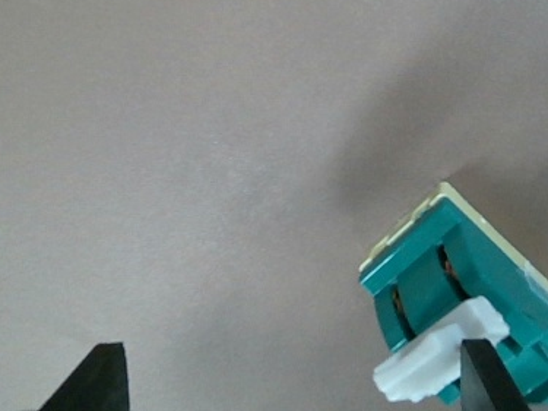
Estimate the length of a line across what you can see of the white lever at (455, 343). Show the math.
Real span ≈ 4.4 cm
Edges: (386, 395), (498, 312)
Apparent span = √((498 - 386)² + (395 - 312)²) = 139 px
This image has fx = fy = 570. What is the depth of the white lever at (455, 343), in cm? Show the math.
Depth = focal length × real span / apparent span = 570 × 4.4 / 139 = 18.0 cm
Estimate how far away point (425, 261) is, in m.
0.191
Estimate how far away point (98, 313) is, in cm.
26.2
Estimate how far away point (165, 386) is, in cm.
26.3
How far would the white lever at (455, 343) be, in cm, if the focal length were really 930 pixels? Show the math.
Depth = focal length × real span / apparent span = 930 × 4.4 / 139 = 29.4 cm
